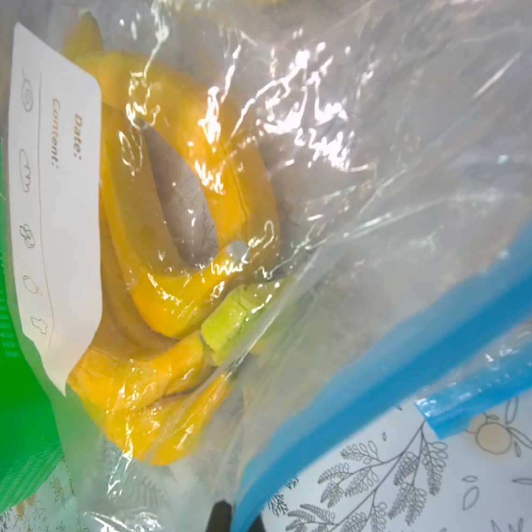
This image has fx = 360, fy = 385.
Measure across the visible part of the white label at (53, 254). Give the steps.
Real size: about 15.1 cm
Edges: (53, 50), (54, 383)
Size in the image = sqrt((54 - 53)^2 + (383 - 50)^2) = 333 px
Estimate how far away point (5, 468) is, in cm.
24.2
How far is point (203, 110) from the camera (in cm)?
14.1
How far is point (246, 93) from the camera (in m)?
0.140
